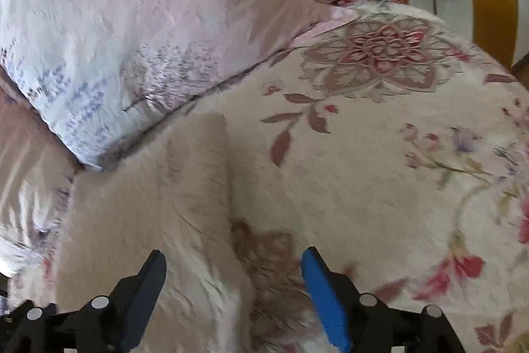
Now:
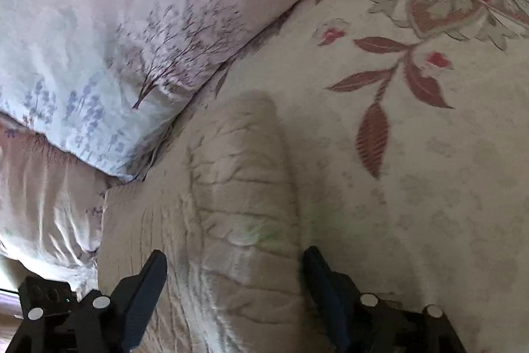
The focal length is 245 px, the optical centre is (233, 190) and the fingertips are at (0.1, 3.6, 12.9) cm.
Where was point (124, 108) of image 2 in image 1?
[117, 108]
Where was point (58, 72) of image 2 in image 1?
[81, 64]
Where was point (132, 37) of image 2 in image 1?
[144, 59]
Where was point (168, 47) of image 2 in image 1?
[165, 74]
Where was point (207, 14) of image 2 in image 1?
[197, 59]
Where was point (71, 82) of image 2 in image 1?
[88, 75]
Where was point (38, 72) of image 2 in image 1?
[63, 57]
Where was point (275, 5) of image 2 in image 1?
[243, 63]
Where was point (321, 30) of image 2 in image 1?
[267, 85]
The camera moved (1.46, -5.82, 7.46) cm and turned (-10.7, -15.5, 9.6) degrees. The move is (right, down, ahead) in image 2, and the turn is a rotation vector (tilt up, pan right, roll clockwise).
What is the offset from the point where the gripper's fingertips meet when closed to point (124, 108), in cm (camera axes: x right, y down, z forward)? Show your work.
Match in image 1: (117, 108)
Lens distortion: too large to triangulate
Depth ≈ 21.6 cm
Right of the camera ≈ -10.8 cm
Down from the camera ≈ -8.1 cm
From the fingertips = (right, down, depth) - fingertips = (-10.8, -8.1, 21.6) - (0.1, 3.6, 12.9) = (-10.9, -11.7, 8.7) cm
Between the fingers? no
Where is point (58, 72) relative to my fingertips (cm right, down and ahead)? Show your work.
Match in image 1: (81, 64)
Lens distortion: large, but it has little effect on this depth
Corrected for the turn = (81, 64) rotated by (10.7, 15.5, -9.6) degrees = (130, 44)
Disparity in x = 130 - 58 = 72 px
Pixels from centre = 130 - 233 = -103 px
Depth = (focal length * move right - pixels from centre * move ahead) / disparity = (245 * 1.46 - (-103) * 7.46) / 72 = (357.7 - (-768.38)) / 72 = 1126.08 / 72 = 15.6 cm
Right of the camera ≈ -15.3 cm
Down from the camera ≈ -10.3 cm
From the fingertips = (right, down, depth) - fingertips = (-15.3, -10.3, 15.6) - (0.1, 3.6, 12.9) = (-15.4, -13.9, 2.7) cm
Between the fingers? no
